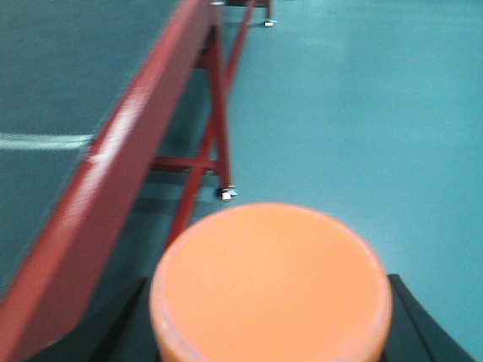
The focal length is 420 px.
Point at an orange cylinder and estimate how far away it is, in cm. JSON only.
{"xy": [270, 288], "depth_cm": 8.8}
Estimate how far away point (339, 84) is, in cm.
200.2
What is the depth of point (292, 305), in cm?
8.6
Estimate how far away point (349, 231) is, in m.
0.10
